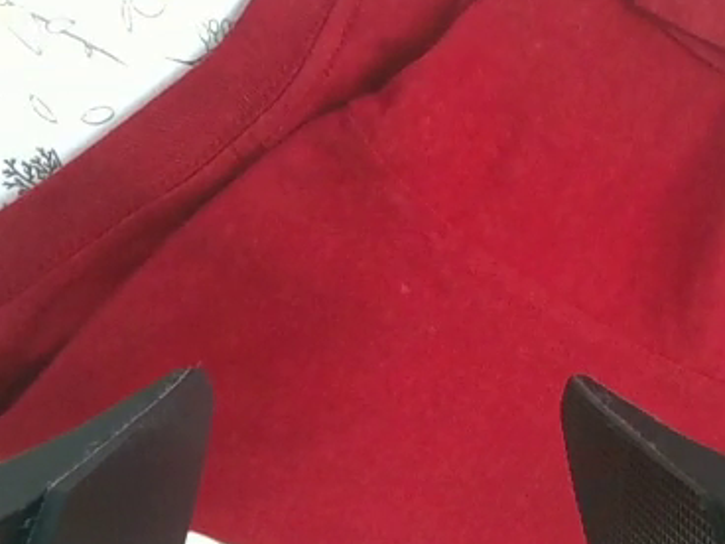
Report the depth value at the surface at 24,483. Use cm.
Around 9.0 centimeters.
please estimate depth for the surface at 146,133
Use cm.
Around 18.5 centimeters.
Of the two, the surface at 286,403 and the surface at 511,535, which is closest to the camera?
The surface at 286,403.
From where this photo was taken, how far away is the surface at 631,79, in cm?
Around 22.3 centimeters.
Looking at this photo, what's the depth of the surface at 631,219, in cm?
Around 23.1 centimeters.
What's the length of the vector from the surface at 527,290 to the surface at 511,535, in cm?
Around 7.9 centimeters.
